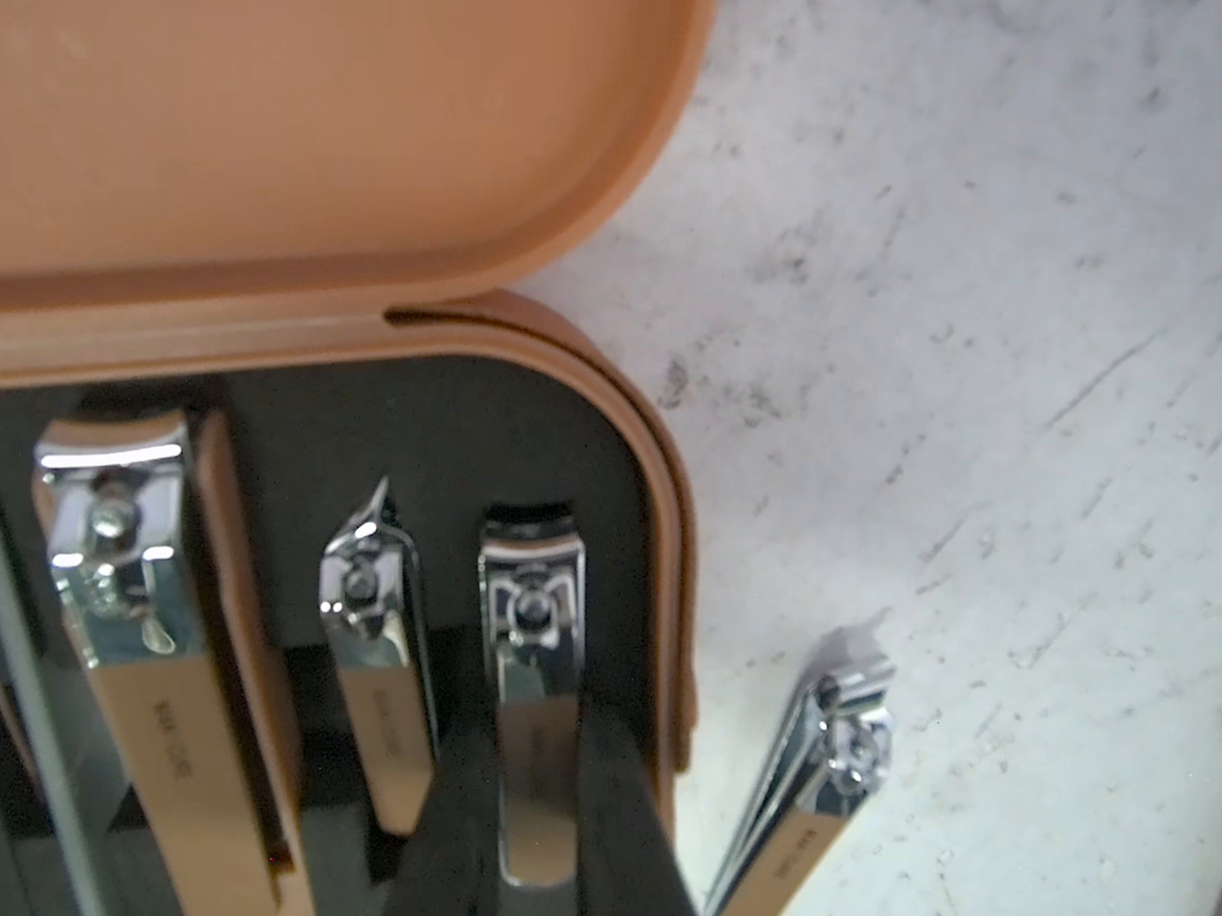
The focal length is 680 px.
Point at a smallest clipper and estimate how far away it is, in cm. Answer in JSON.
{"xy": [532, 545], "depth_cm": 8.2}
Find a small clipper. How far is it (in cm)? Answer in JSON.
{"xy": [826, 767], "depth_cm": 10.6}
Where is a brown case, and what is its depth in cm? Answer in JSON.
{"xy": [90, 77], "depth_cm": 6.8}
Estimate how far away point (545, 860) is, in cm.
9.3
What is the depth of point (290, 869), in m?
0.10
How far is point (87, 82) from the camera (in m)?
0.07
